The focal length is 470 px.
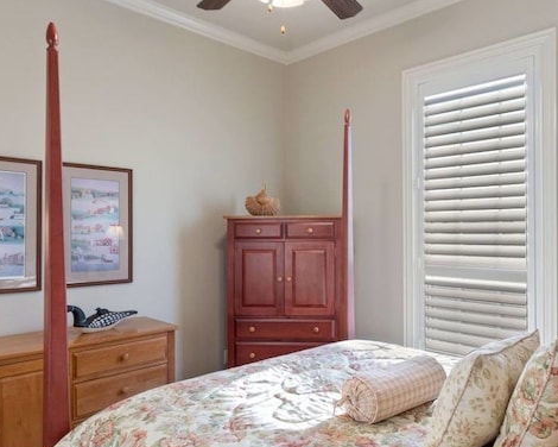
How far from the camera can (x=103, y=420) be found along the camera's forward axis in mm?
1556

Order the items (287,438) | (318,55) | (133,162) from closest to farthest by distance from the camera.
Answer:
(287,438) < (133,162) < (318,55)

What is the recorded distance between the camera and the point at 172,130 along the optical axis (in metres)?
3.42

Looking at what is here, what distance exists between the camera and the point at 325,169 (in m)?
3.78

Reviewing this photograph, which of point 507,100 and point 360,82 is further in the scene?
point 360,82

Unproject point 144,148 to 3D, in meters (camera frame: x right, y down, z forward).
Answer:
(-0.91, -0.51, 3.27)

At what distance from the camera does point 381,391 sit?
143 cm

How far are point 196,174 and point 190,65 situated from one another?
31.5 inches

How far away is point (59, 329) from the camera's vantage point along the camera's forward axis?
1731 millimetres

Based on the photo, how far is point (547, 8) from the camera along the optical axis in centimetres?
253

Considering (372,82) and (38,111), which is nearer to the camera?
(38,111)

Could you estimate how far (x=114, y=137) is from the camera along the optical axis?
3125 millimetres

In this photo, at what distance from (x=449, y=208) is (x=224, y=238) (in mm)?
1703

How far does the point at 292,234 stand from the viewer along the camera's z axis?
327cm

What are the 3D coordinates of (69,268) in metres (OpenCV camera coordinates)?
(-1.24, 0.27, 2.91)

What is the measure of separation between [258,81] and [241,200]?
1.02 meters

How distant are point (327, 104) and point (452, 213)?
4.69ft

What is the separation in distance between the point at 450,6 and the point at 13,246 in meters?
3.01

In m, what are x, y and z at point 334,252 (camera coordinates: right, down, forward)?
(0.38, 0.20, 3.20)

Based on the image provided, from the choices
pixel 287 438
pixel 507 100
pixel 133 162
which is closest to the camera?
pixel 287 438

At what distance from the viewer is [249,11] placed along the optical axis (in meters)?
3.34

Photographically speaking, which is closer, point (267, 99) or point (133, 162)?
point (133, 162)

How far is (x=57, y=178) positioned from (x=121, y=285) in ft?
4.96
